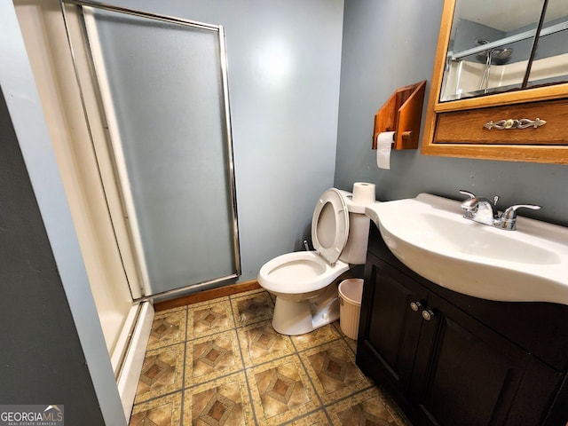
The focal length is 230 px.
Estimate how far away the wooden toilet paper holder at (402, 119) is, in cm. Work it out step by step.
Edges: (407, 85), (399, 150)
True size ≈ 31.0 cm
Size in pixels = √((407 - 399)² + (150 - 85)²) = 65 px
Depth = focal length · true size / size in pixels = 230 · 31.0 / 65 = 109.7 cm
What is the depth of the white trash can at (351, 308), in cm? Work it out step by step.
Edges: (352, 278), (348, 337)
True size ≈ 35.6 cm
Size in pixels = √((352 - 348)² + (337 - 278)²) = 59 px
Depth = focal length · true size / size in pixels = 230 · 35.6 / 59 = 138.8 cm
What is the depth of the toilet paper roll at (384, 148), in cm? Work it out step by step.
Edges: (386, 131), (383, 169)
True size ≈ 18.3 cm
Size in pixels = √((386 - 383)² + (169 - 131)²) = 38 px
Depth = focal length · true size / size in pixels = 230 · 18.3 / 38 = 110.8 cm
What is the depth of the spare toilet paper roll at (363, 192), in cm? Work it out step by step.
Edges: (352, 192), (375, 192)
True size ≈ 12.8 cm
Size in pixels = 375 - 352 = 23 px
Depth = focal length · true size / size in pixels = 230 · 12.8 / 23 = 128.0 cm
